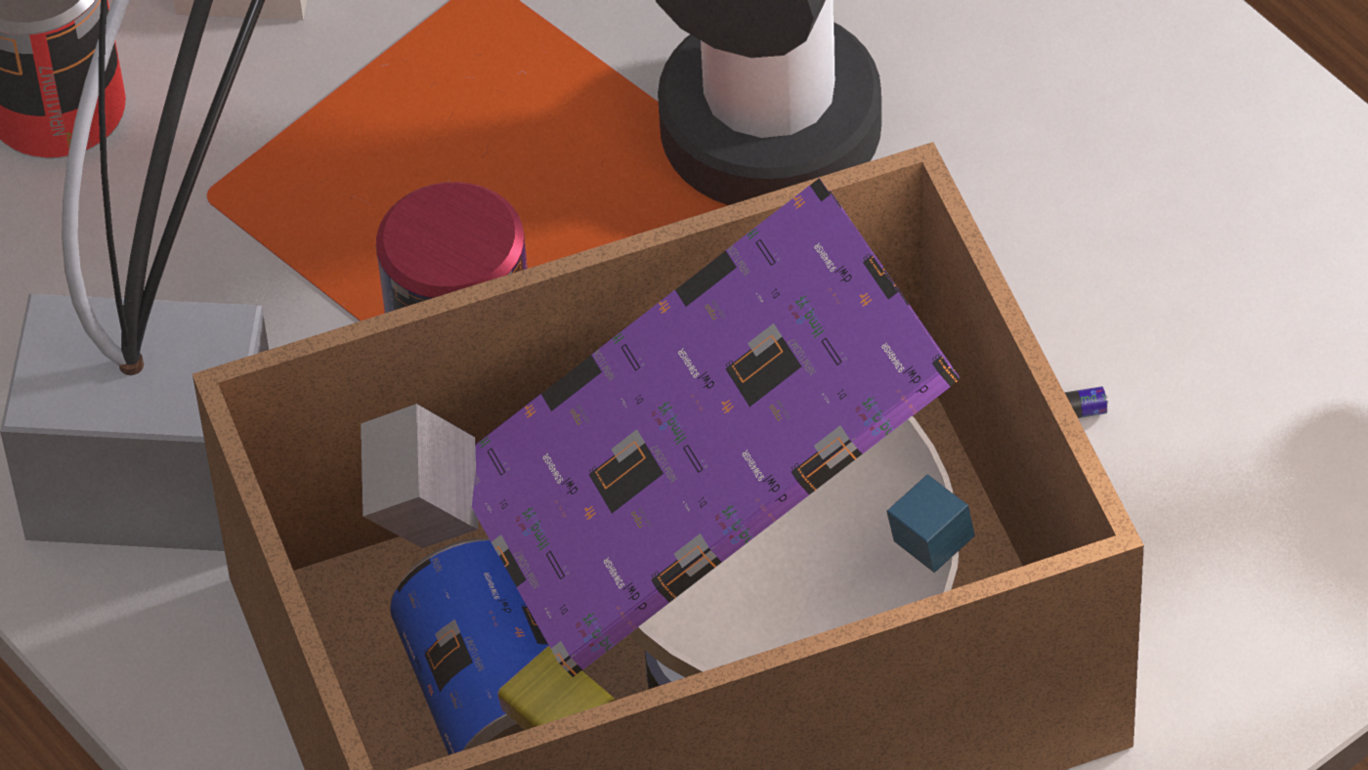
Distance (the block at x=418, y=476, the book at x=702, y=425)	14 centimetres
range pixel x=136, y=340 to pixel x=321, y=699	28 centimetres
pixel x=429, y=339 depth	262 centimetres
